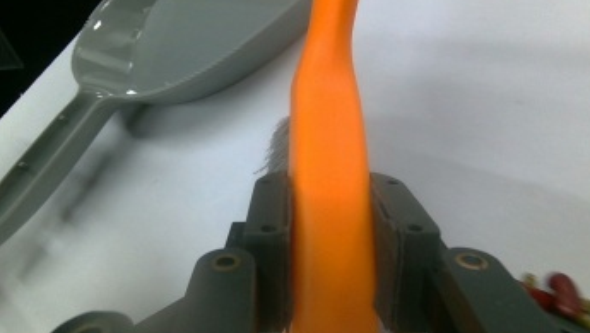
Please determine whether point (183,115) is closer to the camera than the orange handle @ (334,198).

no

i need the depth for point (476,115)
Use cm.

roughly 15.4 centimetres

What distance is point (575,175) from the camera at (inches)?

roughly 5.0 inches

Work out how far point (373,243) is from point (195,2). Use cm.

roughly 26.3 centimetres

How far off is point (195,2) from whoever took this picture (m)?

roughly 0.285 metres

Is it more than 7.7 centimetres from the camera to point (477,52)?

yes

